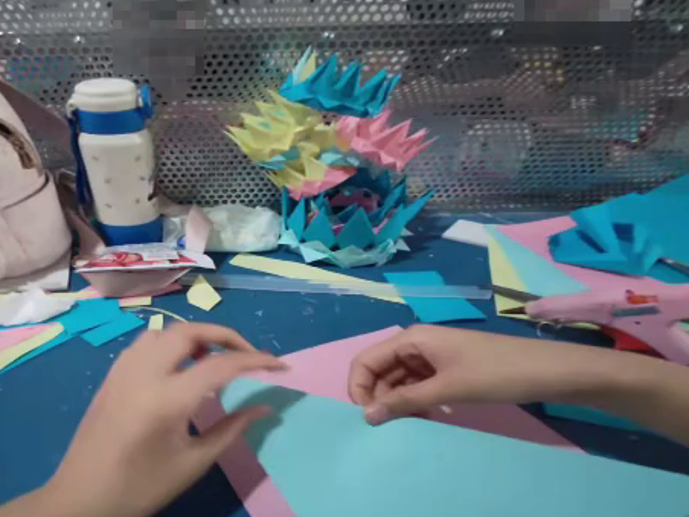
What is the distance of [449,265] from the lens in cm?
55.6

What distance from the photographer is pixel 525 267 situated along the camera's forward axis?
567mm

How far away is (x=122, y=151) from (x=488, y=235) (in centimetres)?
43.3

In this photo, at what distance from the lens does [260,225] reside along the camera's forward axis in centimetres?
53.3

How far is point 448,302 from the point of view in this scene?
19.14 inches

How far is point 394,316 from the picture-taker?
1.494ft

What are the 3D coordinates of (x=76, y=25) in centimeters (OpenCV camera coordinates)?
(-163.3, -192.8, 272.2)

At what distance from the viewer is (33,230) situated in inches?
16.00

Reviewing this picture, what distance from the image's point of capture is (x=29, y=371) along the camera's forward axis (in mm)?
309

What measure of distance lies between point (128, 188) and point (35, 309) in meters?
0.19

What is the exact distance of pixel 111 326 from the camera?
374mm

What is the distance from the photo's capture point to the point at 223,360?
23.0 cm

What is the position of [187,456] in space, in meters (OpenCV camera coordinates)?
(-0.072, 0.125, 0.207)

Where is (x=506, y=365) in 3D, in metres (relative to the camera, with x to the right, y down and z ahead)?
(0.083, 0.077, 0.285)
